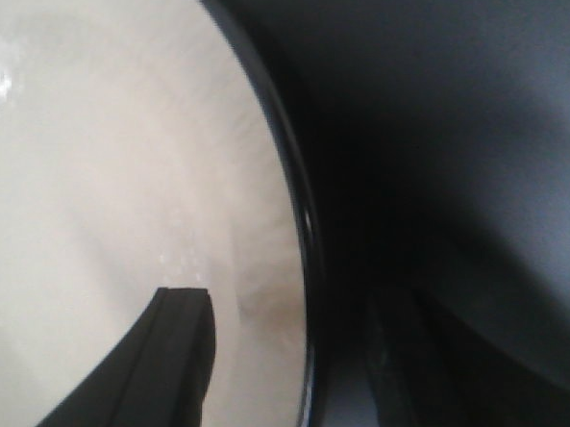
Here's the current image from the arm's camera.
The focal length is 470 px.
(1) Please tell me whether the disk at (107, 173) or the spot at (347, 414) is farther from the camera.
Solution: the disk at (107, 173)
(2) Please tell me whether the spot at (122, 91) or the spot at (330, 306) is farther from the camera.
Solution: the spot at (122, 91)
(3) Please tell me whether the spot at (105, 387) or the spot at (309, 314) is farther from the camera.
Solution: the spot at (309, 314)
(4) Please tell me whether the spot at (561, 317) or the spot at (20, 133) is farther from the camera.
Solution: the spot at (20, 133)
(5) how far apart the disk at (107, 173) and the spot at (347, 414)
Solution: 10.3 cm
(6) Give me the direct distance from the spot at (309, 314) to the spot at (20, 133).
Solution: 12.9 cm
(7) Give an estimate of the distance between the spot at (122, 91) and the spot at (105, 387).
Solution: 9.6 cm
